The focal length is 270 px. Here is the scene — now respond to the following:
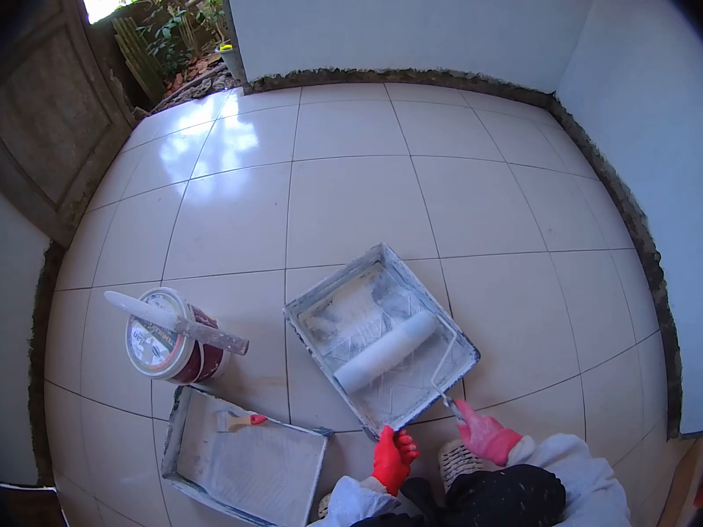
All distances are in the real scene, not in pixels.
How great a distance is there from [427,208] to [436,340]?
1.302 feet

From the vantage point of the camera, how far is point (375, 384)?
1.721 feet

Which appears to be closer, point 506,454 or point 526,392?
point 506,454

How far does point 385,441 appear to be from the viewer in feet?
1.364

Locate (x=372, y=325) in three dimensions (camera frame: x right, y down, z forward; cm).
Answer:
(4.7, 13.7, 58.9)

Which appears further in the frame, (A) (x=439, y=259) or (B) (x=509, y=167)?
(B) (x=509, y=167)

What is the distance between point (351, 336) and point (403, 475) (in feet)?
1.041

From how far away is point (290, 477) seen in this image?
425mm

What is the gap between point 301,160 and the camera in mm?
850

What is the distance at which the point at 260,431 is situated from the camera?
472 mm

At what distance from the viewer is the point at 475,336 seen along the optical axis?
0.599 metres

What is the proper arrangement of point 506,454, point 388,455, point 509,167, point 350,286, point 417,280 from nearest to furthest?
point 506,454
point 388,455
point 417,280
point 350,286
point 509,167

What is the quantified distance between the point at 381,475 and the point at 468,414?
185 millimetres

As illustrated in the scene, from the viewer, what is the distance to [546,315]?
0.609 m

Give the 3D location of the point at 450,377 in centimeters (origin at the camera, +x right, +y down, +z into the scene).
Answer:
(21.0, 24.1, 51.2)

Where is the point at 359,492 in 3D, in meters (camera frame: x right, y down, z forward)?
(0.010, 0.353, 0.309)

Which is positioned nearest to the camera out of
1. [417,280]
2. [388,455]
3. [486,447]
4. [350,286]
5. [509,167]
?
[486,447]

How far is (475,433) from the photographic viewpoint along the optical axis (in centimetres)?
35.6

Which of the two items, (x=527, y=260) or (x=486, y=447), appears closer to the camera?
(x=486, y=447)

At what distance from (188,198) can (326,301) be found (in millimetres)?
613

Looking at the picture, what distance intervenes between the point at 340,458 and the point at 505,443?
0.340 metres

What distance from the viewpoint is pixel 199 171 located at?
257.3cm

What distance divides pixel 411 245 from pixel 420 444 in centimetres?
50.4
